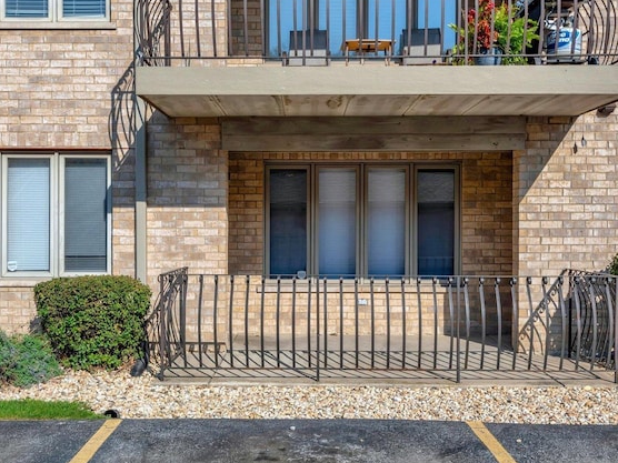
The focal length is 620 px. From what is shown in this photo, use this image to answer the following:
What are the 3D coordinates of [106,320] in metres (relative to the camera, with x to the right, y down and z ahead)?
(-2.23, 0.98, 6.76)

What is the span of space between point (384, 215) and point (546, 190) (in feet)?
7.44

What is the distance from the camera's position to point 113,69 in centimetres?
755

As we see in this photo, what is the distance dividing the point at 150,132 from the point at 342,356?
3.57 meters

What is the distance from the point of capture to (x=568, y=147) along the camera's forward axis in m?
7.52

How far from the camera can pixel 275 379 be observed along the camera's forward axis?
6.40 metres

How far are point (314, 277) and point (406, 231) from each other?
1.47m

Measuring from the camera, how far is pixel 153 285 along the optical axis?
25.0 feet

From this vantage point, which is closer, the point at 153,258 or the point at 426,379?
the point at 426,379

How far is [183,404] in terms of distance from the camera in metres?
5.78

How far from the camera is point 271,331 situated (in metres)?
8.60

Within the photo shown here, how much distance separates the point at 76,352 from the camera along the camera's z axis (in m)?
6.92

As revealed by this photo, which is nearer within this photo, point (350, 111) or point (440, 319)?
point (350, 111)

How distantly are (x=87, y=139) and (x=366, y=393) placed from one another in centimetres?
457

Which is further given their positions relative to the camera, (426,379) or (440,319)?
(440,319)

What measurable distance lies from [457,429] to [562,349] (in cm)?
208

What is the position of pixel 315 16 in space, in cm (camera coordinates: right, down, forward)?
(8, -293, 834)

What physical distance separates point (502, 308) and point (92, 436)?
232 inches

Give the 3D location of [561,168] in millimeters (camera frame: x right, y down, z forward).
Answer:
(3074, -771, 7527)

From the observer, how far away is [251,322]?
8.65 metres

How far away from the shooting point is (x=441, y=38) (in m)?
6.87
